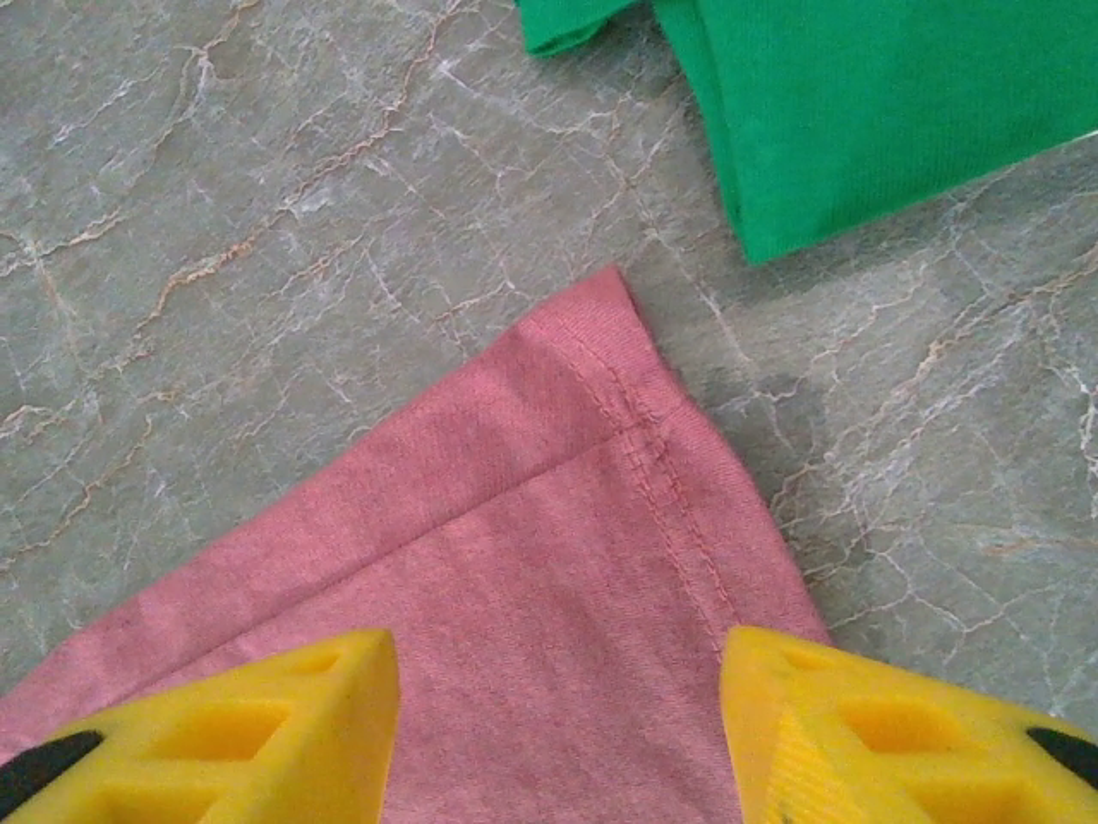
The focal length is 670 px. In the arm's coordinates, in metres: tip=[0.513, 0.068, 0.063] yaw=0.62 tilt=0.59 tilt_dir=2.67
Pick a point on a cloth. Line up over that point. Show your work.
Cloth: pixel (558, 539)
Going straight down, the gripper lands at: (616, 598)
Gap right in the image ~ -0.012 m
Gap up in the image ~ 0.011 m
Image right, in the arm's axes = (cos(yaw), sin(yaw)) = (cos(0.62), sin(0.62)) = (0.814, 0.581)
Image up, in the arm's axes = (-sin(yaw), cos(yaw)) = (-0.581, 0.814)
Move = gap right * image right + gap up * image up = -0.012 * (0.814, 0.581) + 0.011 * (-0.581, 0.814) = (-0.016, 0.002) m
Target = tip + move = (0.513, 0.068) + (-0.016, 0.002) = (0.497, 0.070) m
Distance to move = sqrt((-0.016)**2 + 0.002**2) = 0.016 m
Already lined up (within 0.02 m)? 0.016 < 0.02, so yes
